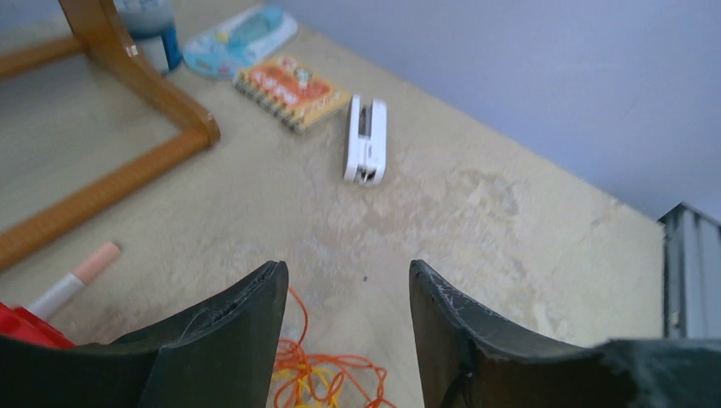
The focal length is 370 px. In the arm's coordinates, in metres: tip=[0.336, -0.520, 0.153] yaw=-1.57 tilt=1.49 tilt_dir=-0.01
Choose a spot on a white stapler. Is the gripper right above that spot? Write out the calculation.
White stapler: pixel (364, 173)
Going straight down, the gripper lands at: (315, 360)
Error right in the image ~ 0.031 m
Error up in the image ~ 0.169 m
Image right, in the arm's axes = (cos(yaw), sin(yaw)) = (cos(-1.57), sin(-1.57)) = (0.001, -1.000)
Image up, in the arm's axes = (-sin(yaw), cos(yaw)) = (1.000, 0.001)
Move = error right * image right + error up * image up = 0.031 * (0.001, -1.000) + 0.169 * (1.000, 0.001) = (0.169, -0.031) m
Goal = tip + move = (0.336, -0.520) + (0.169, -0.031) = (0.505, -0.551) m
Distance to move = sqrt(0.169**2 + (-0.031)**2) = 0.172 m
Lined up (within 0.02 m)? 0.172 >= 0.02, so no
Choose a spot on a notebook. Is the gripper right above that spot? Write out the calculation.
Notebook: pixel (281, 82)
Going straight down, the gripper lands at: (315, 360)
Error right in the image ~ -0.063 m
Error up in the image ~ 0.282 m
Image right, in the arm's axes = (cos(yaw), sin(yaw)) = (cos(-1.57), sin(-1.57)) = (0.001, -1.000)
Image up, in the arm's axes = (-sin(yaw), cos(yaw)) = (1.000, 0.001)
Move = error right * image right + error up * image up = -0.063 * (0.001, -1.000) + 0.282 * (1.000, 0.001) = (0.282, 0.063) m
Goal = tip + move = (0.336, -0.520) + (0.282, 0.063) = (0.618, -0.457) m
Distance to move = sqrt(0.282**2 + 0.063**2) = 0.289 m
Lined up (within 0.02 m)? 0.289 >= 0.02, so no
